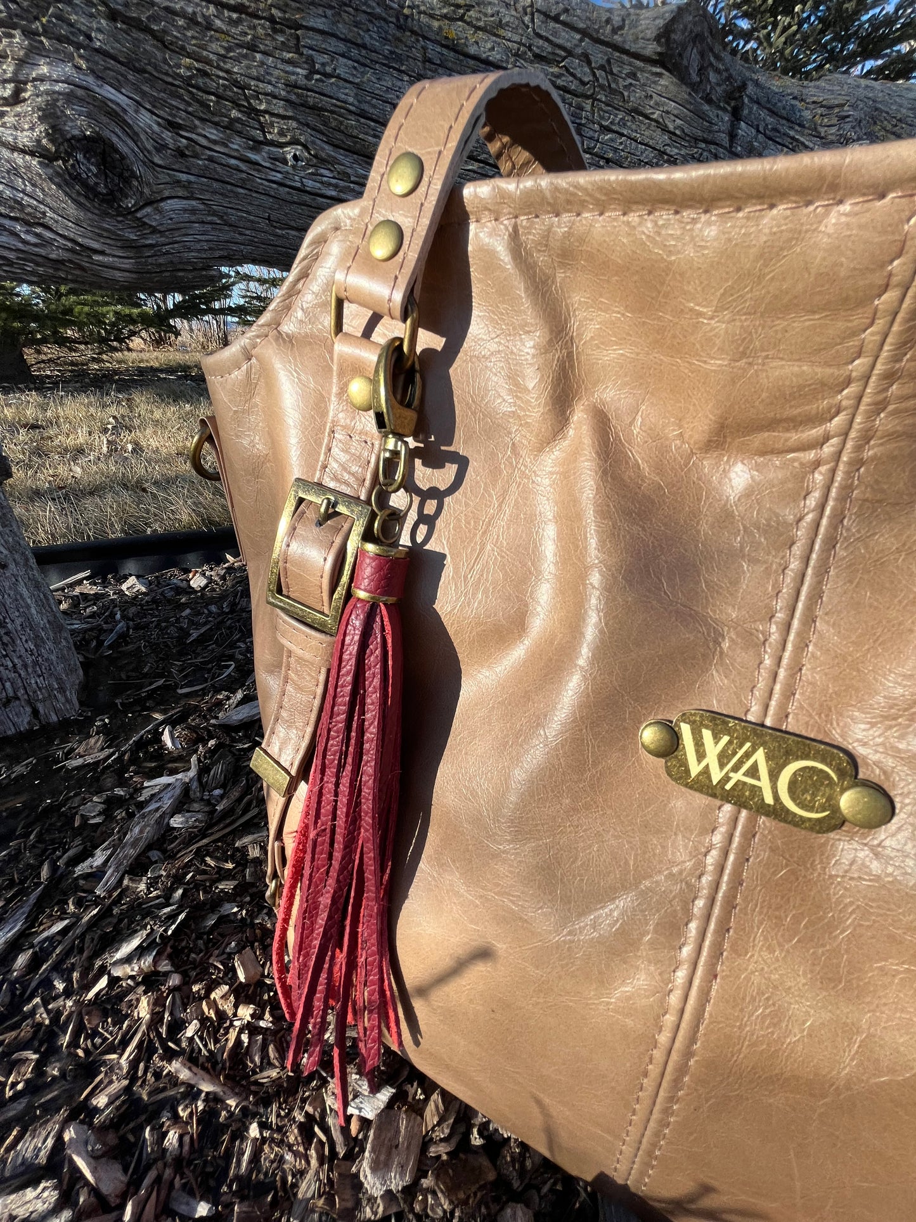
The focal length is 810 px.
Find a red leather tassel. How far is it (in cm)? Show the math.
Pixel: (347, 838)
Edges: (342, 1122), (376, 555)
Span in pixels = √((376 - 342)² + (1122 - 555)²) = 568 px
Real span ≈ 15.7 cm
Depth = focal length · real span / span in pixels = 810 · 15.7 / 568 = 22.4 cm
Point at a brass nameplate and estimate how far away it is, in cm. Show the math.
Pixel: (765, 770)
Edges: (640, 731), (892, 812)
Span in pixels = √((892 - 640)² + (812 - 731)²) = 265 px
Real span ≈ 5.7 cm
Depth = focal length · real span / span in pixels = 810 · 5.7 / 265 = 17.4 cm
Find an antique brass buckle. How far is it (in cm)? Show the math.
Pixel: (349, 559)
Edges: (307, 623), (329, 487)
Span in pixels = √((329 - 307)² + (623 - 487)²) = 138 px
Real span ≈ 3.8 cm
Depth = focal length · real span / span in pixels = 810 · 3.8 / 138 = 22.3 cm
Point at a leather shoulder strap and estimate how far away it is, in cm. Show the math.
Pixel: (350, 432)
Edges: (271, 877), (479, 77)
Span in pixels = √((479 - 271)² + (877 - 77)²) = 827 px
Real span ≈ 22.8 cm
Depth = focal length · real span / span in pixels = 810 · 22.8 / 827 = 22.3 cm
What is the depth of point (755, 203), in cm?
16.2
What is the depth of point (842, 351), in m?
0.161
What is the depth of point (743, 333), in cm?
16.9
